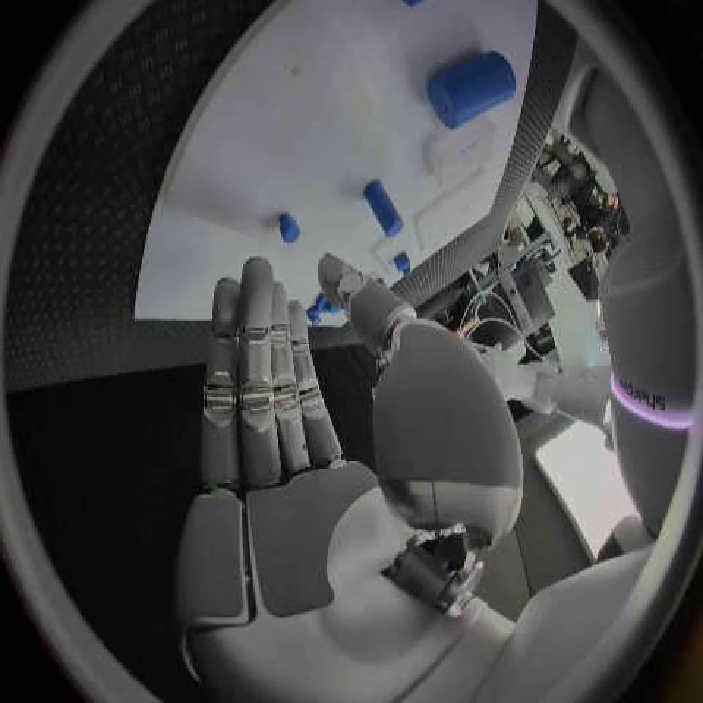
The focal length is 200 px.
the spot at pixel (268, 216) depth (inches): 5.0
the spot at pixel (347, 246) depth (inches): 8.5
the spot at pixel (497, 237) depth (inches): 18.5
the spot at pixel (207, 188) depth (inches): 3.3
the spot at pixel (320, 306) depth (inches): 11.3
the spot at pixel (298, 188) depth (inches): 4.8
